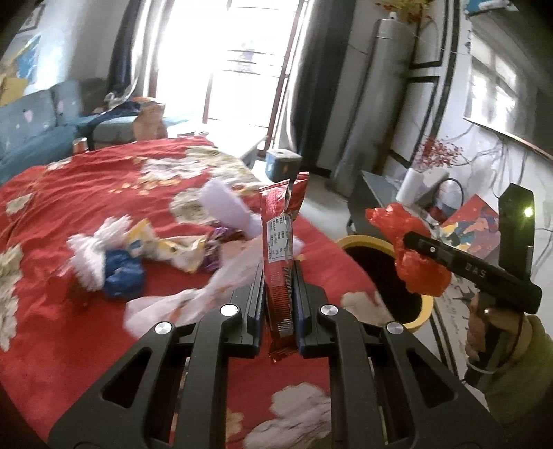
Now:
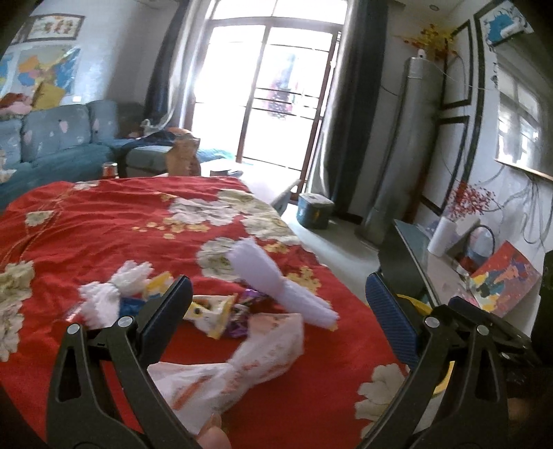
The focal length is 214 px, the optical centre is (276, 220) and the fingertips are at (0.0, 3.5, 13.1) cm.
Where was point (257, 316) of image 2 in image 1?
[227, 244]
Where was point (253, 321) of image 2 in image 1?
[224, 248]
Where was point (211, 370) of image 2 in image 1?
[188, 294]
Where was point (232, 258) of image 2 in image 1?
[202, 197]
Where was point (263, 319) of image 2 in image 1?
[232, 244]
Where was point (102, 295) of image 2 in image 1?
[89, 246]
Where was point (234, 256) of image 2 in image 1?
[203, 195]
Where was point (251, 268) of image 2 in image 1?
[219, 202]
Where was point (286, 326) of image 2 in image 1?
[252, 248]
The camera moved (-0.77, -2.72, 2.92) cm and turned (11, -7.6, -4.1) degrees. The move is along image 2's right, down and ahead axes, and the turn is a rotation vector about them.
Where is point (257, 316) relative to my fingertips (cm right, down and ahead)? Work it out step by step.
Same point in image 1: (227, 244)
Lens distortion: too large to triangulate
Depth ≈ 18.8 cm
Right of the camera ≈ -1.8 cm
Down from the camera ≈ 9.2 cm
Offset = (right, down, depth) - fingertips = (-1.8, 9.2, 18.8) - (0.0, 3.5, 13.1) = (-1.8, 5.7, 5.7) cm
Between the fingers? no
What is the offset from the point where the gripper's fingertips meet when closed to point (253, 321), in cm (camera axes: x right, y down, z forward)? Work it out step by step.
Same point in image 1: (224, 248)
Lens distortion: too large to triangulate
Depth ≈ 18.6 cm
Right of the camera ≈ -2.1 cm
Down from the camera ≈ 9.7 cm
Offset = (right, down, depth) - fingertips = (-2.1, 9.7, 18.6) - (0.0, 3.5, 13.1) = (-2.1, 6.2, 5.5) cm
Between the fingers? no
